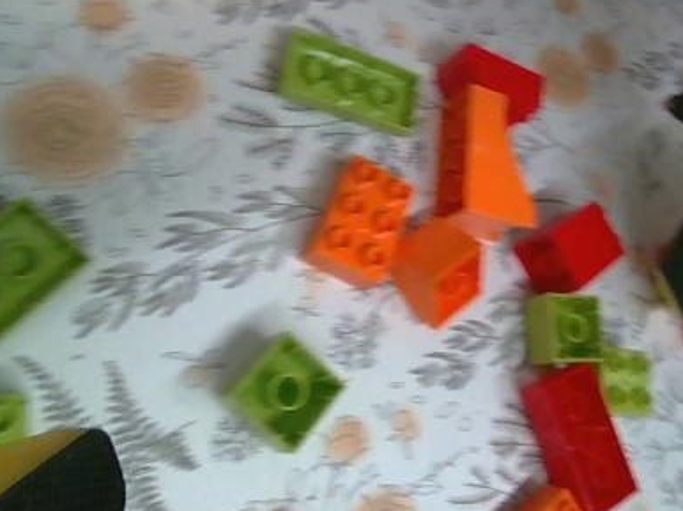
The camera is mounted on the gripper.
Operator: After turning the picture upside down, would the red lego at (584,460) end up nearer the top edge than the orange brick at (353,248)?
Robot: Yes.
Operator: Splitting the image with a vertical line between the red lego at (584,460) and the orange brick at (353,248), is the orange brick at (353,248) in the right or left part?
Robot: Left.
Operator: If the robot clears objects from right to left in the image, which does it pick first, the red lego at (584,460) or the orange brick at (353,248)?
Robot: The red lego.
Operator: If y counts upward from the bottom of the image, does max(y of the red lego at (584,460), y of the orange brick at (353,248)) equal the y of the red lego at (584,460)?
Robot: No.
